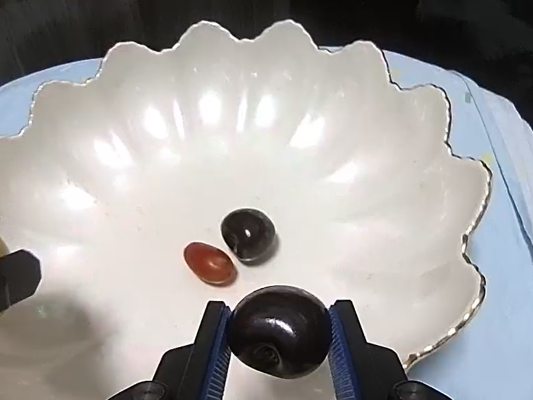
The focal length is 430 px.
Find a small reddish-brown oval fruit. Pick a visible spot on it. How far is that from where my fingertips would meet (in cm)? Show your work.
Where the fingertips would meet: pixel (281, 315), depth ≈ 12.9 cm
Small reddish-brown oval fruit: pixel (209, 263), depth ≈ 21.4 cm
Forward = object depth - fingertip depth = 21.4 - 12.9 = 8.5 cm
Right of the fingertips ≈ -3.6 cm
Down from the fingertips ≈ -0.3 cm
Straight-line distance = √(forward² + right² + down²) = √(8.5² + (-3.6)² + (-0.3)²) = 9.2 cm
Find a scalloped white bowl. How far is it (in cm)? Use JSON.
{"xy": [126, 167], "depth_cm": 28.1}
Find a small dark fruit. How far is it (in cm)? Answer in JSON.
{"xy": [278, 331], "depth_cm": 10.7}
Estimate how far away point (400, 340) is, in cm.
15.6
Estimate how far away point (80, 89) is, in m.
0.270
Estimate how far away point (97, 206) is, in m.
0.262
